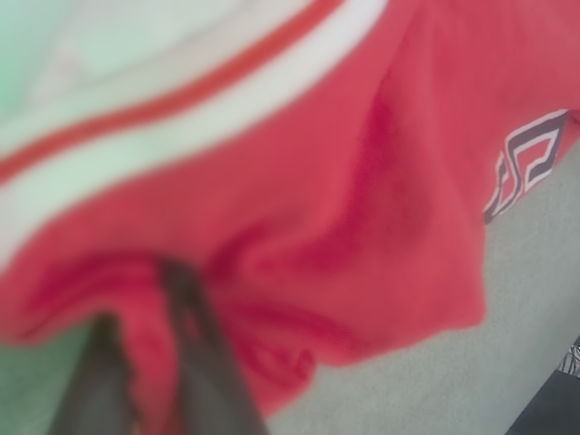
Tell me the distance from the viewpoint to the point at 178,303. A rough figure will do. Roughly 82 mm.
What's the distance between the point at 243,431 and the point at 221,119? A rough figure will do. roughly 49 mm
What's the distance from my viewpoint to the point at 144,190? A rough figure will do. Roughly 77 mm.
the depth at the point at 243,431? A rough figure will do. I'd say 64 mm.
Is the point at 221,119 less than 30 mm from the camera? no
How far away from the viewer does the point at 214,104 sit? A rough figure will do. About 80 mm.
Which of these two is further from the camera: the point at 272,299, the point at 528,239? The farther one is the point at 528,239.
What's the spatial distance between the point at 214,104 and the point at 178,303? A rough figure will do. Roughly 35 mm.
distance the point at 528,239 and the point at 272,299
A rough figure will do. Looks like 190 mm.
